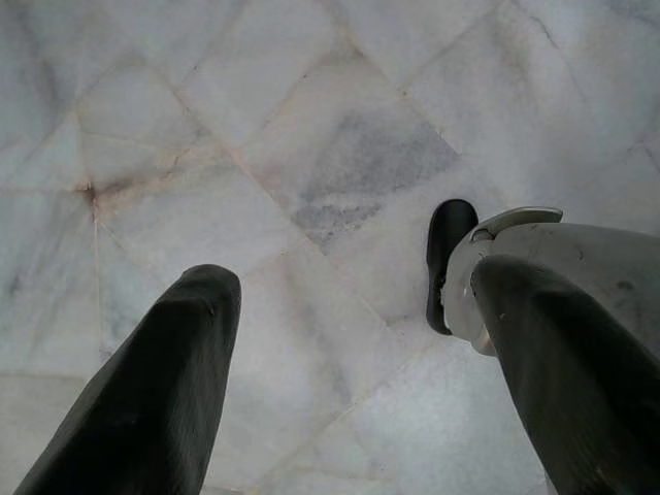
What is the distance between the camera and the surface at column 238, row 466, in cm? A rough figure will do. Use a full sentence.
Relative to the camera, the surface at column 238, row 466 sits at a depth of 65 cm.

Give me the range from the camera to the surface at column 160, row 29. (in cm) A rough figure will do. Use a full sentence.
Measured from the camera, the surface at column 160, row 29 is 64 cm away.

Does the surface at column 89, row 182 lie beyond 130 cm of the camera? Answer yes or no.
no

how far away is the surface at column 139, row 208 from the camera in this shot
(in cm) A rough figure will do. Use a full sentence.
In this image, the depth of the surface at column 139, row 208 is roughly 66 cm.

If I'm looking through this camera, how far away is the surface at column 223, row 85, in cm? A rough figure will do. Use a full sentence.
The surface at column 223, row 85 lies at roughly 63 cm from the camera.

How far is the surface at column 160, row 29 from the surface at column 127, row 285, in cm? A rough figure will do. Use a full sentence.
Taking depth into account, the surface at column 160, row 29 and the surface at column 127, row 285 are 40 cm apart.

